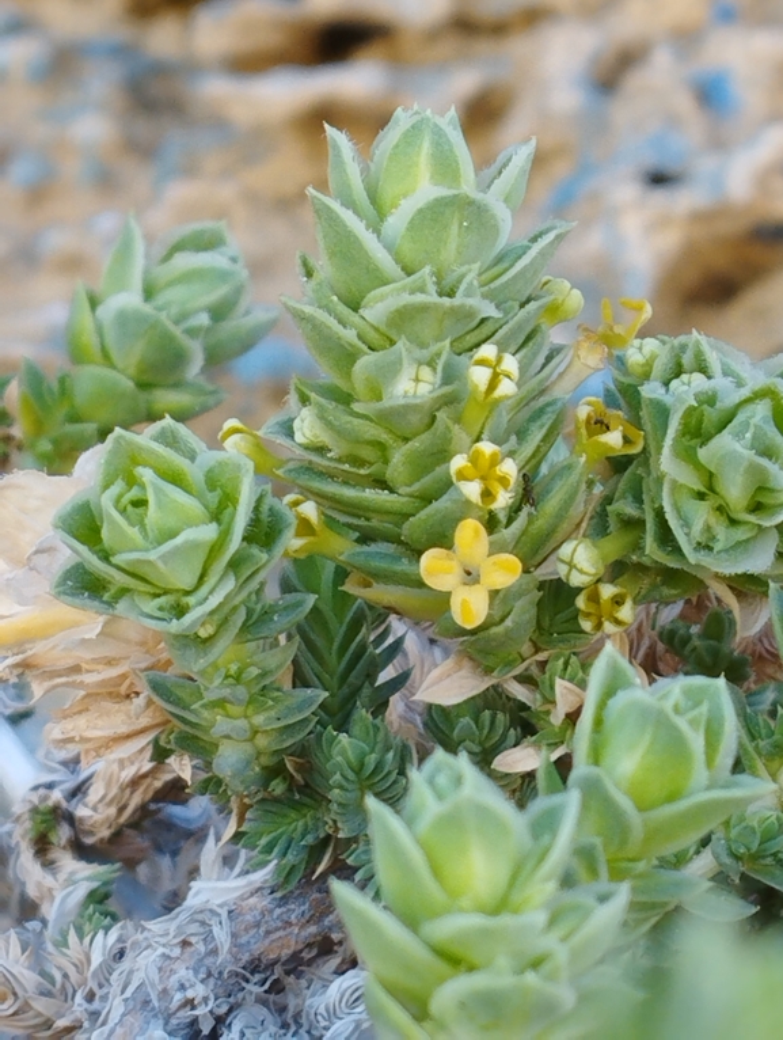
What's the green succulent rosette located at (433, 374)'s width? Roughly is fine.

0.02 m

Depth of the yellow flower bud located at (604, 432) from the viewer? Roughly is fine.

0.10 m

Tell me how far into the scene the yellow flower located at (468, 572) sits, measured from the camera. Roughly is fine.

0.09 m

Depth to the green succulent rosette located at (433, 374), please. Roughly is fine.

0.09 m

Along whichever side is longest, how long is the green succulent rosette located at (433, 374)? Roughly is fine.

0.03 m

